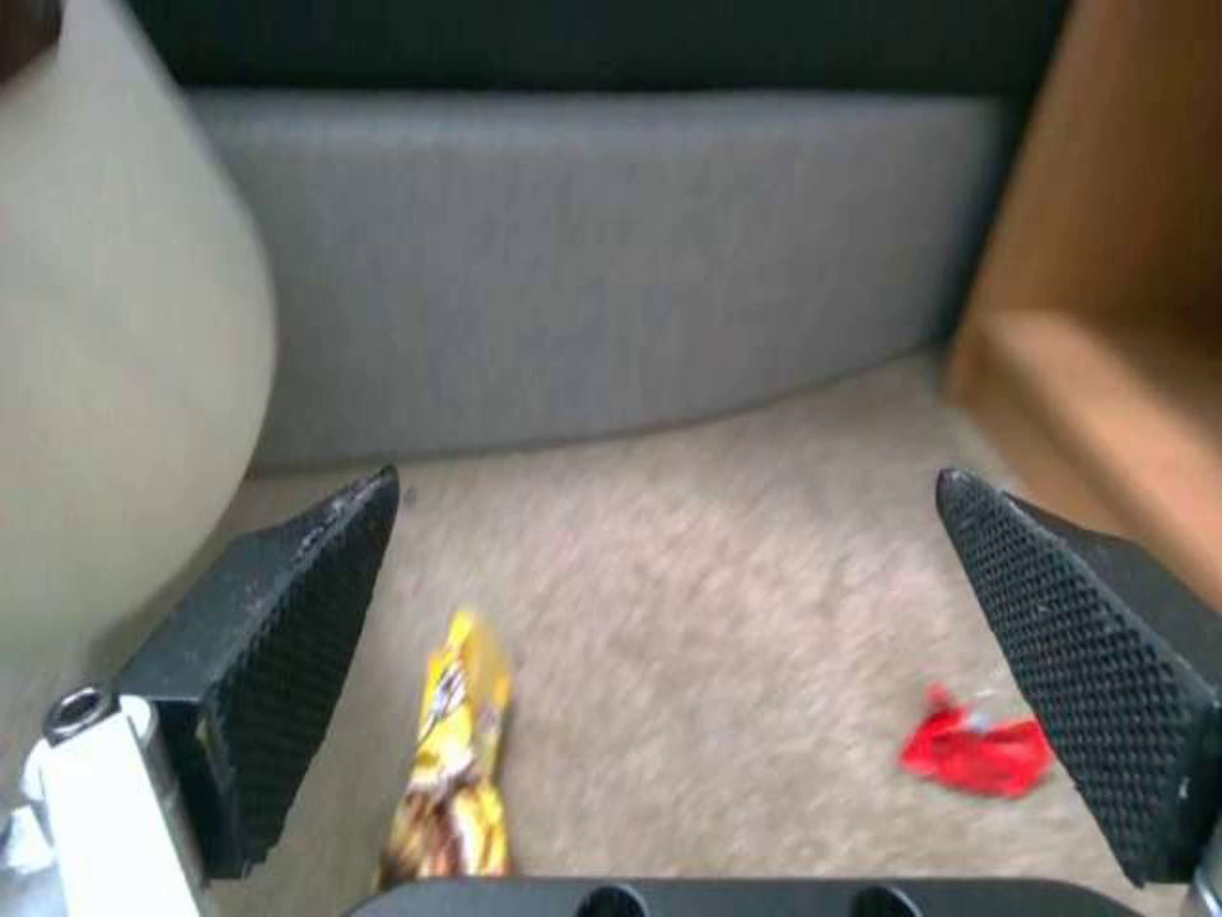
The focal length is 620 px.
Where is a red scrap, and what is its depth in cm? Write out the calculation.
Pixel: (976, 750)
Endpoints: (966, 792), (989, 719)
Size in the image = √((989 − 966)² + (792 − 719)²) = 77 px
Physical size ≈ 4.6 cm
Distance = focal length × physical size / size in the image = 620 × 4.6 / 77 = 37.0 cm
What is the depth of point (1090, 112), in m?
0.424
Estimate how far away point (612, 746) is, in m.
0.362
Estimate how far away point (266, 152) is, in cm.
31.5
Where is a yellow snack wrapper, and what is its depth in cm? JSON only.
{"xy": [456, 763], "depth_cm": 29.0}
